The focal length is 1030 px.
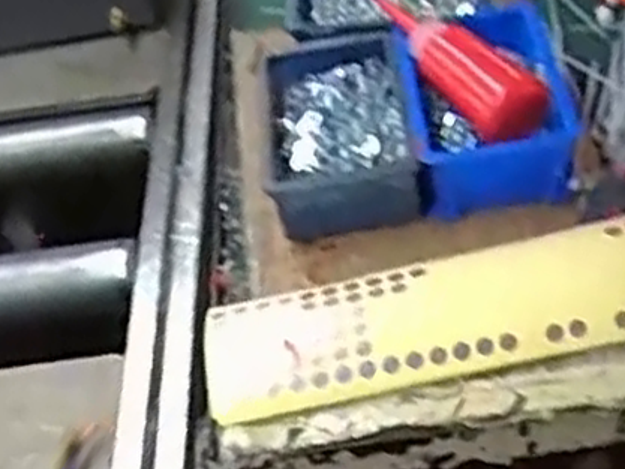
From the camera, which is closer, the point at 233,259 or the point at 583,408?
the point at 583,408

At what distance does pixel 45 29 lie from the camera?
2.803 ft

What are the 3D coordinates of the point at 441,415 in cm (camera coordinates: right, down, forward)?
(6.8, 9.5, 53.8)

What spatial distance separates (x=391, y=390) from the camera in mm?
550

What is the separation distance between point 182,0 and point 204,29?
0.196 ft

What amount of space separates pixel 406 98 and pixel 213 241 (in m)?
0.154

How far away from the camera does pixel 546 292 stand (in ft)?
1.829

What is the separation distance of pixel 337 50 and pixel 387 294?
0.200 meters

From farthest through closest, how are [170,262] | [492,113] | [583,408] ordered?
[170,262] → [492,113] → [583,408]

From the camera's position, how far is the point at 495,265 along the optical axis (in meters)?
0.572

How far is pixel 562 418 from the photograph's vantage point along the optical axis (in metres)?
0.531

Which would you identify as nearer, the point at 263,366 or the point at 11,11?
the point at 263,366

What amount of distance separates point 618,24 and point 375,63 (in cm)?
20.1

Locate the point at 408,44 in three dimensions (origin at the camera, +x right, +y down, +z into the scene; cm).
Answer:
(6.4, -12.8, 68.4)

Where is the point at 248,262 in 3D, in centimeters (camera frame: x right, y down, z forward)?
(-3.9, 1.7, 63.4)

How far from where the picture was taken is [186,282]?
2.175 feet

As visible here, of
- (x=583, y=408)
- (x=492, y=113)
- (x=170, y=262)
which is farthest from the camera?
(x=170, y=262)

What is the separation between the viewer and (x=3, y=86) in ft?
2.895

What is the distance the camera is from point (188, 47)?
0.864 metres

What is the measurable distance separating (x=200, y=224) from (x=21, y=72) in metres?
0.288

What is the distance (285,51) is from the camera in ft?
2.411

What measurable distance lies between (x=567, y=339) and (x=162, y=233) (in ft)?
0.949

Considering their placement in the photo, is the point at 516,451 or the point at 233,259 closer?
the point at 516,451
